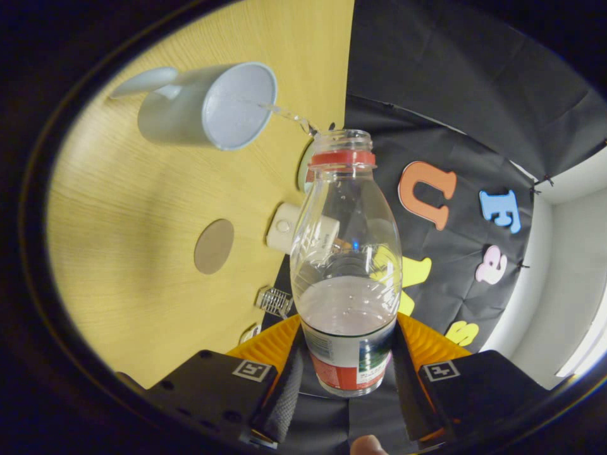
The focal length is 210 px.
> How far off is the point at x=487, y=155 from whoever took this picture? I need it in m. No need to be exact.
Roughly 0.77 m
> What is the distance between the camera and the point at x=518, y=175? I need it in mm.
Roughly 752 mm
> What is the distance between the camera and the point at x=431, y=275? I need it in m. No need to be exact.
Roughly 0.79 m
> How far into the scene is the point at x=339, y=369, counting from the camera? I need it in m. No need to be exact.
Roughly 0.09 m
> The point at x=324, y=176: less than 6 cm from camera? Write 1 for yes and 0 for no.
0
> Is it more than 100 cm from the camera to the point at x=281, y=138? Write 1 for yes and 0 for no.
0
